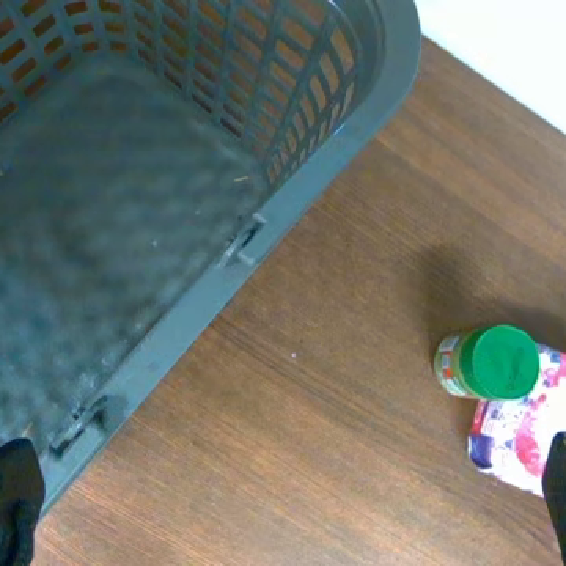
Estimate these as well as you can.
What's the horizontal offset of the green lid from the tool tip in this view, in cm? Answer: right 17.9 cm
How much reach is still needed along the approach axis to get level with the green lid, in cm? Answer: 30.4 cm
